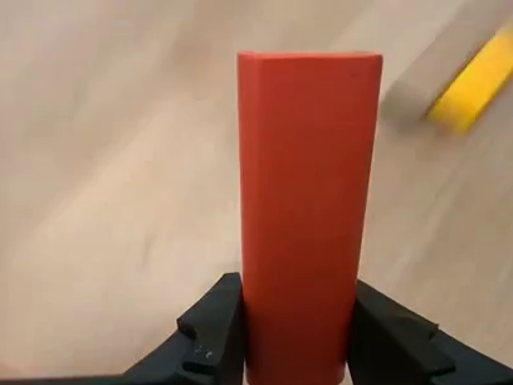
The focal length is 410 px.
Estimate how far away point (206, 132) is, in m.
0.233
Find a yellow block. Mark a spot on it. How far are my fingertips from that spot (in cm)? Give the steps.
Where the fingertips would meet: at (295, 301), depth ≈ 11.0 cm
Yellow block: at (459, 106), depth ≈ 23.7 cm
Ahead = object depth − fingertip depth = 23.7 − 11.0 = 12.7 cm
Right of the fingertips ≈ 10.8 cm
Down from the fingertips ≈ -9.2 cm
Distance = √(ahead² + right² + down²) = √(12.7² + 10.8² + (-9.2)²) = 19.0 cm
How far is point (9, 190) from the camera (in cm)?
21.5
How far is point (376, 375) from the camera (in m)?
0.081
